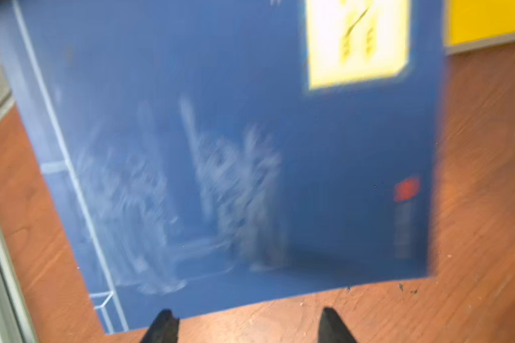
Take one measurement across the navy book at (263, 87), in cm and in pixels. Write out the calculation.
Physical span ≈ 13.3 cm
Edges: (11, 87), (441, 87)
Apparent span = 441 − 11 = 430 px
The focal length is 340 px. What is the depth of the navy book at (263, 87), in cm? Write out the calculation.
Distance = focal length × physical span ÷ apparent span = 340 × 13.3 ÷ 430 = 10.5 cm
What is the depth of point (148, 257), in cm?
13.4
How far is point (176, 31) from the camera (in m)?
0.10
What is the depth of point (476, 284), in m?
0.21
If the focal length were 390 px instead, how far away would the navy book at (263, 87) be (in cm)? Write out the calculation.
Distance = focal length × physical span ÷ apparent span = 390 × 13.3 ÷ 430 = 12.1 cm
